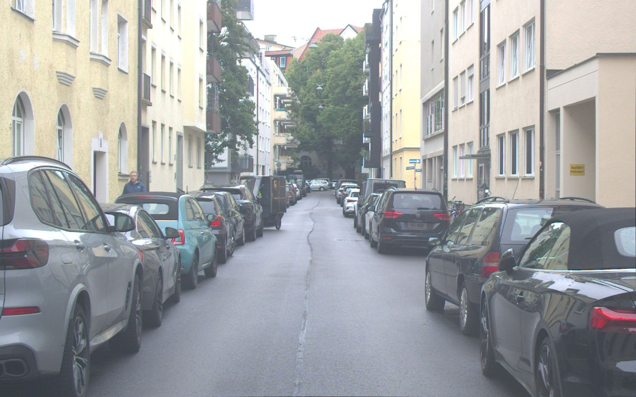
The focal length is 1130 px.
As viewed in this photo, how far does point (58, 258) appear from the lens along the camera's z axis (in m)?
7.33

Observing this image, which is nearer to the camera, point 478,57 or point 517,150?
point 517,150

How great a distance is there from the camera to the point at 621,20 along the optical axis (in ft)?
89.1

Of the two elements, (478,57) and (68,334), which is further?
(478,57)

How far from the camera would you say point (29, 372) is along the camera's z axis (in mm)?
6990

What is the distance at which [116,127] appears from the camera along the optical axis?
3223cm

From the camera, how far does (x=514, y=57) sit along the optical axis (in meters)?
35.0

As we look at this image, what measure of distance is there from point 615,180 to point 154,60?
2157cm

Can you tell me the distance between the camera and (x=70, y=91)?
1044 inches

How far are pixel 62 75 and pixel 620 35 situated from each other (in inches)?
519

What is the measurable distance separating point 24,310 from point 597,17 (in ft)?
73.9

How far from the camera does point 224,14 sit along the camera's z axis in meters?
57.4

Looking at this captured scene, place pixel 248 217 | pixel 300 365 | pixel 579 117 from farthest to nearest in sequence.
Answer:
1. pixel 248 217
2. pixel 579 117
3. pixel 300 365

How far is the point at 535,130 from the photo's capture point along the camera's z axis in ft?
100

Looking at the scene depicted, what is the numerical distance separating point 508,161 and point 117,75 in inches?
480

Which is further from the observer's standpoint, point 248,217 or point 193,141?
point 193,141

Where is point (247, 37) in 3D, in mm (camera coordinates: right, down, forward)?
(-3868, -8916, 64694)

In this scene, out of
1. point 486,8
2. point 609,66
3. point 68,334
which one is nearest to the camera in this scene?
point 68,334

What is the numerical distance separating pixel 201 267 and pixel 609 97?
9.53 m

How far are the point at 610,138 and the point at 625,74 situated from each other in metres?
1.29

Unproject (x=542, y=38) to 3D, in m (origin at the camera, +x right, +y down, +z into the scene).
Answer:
(6.09, -4.17, 30.54)

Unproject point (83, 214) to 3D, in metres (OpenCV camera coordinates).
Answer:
(-1.44, 0.12, 7.05)

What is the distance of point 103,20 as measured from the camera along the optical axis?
30.7 meters
